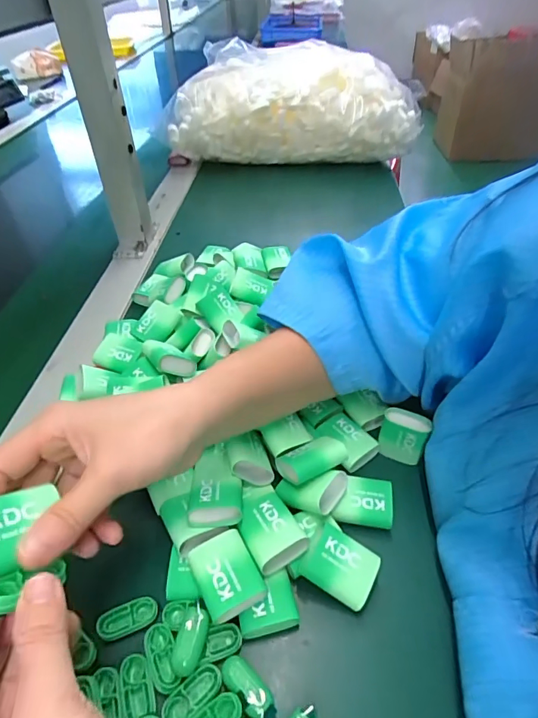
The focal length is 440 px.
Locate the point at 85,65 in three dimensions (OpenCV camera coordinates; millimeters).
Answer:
(-183, -293, 442)

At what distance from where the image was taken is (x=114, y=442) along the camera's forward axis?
22.4cm

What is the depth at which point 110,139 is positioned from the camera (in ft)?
1.668

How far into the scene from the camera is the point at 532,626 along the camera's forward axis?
0.226 m

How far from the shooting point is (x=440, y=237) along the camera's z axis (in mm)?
313

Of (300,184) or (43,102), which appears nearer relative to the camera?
(300,184)

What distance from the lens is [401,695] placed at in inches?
9.93

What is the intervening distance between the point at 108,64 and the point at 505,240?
436 millimetres

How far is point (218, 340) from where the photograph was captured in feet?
1.307

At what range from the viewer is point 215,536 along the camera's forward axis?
0.275 metres

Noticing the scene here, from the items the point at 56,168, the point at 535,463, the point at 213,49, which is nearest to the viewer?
the point at 535,463

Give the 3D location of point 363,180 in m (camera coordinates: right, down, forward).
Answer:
(0.170, -0.319, 0.792)

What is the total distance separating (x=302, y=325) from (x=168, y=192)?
20.64 inches

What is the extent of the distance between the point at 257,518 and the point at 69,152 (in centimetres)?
140.3

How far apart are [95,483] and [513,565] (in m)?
0.230

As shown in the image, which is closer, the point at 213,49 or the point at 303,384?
the point at 303,384

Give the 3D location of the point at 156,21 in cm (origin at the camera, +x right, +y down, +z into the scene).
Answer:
(-56.3, -168.2, 221.1)

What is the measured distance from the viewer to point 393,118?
2.405ft

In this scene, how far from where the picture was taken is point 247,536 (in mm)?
276

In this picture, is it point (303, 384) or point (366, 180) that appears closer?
point (303, 384)

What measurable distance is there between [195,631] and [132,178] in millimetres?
493

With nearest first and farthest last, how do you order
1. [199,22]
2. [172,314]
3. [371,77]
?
[172,314] → [371,77] → [199,22]

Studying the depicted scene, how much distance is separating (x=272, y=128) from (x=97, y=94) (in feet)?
1.141
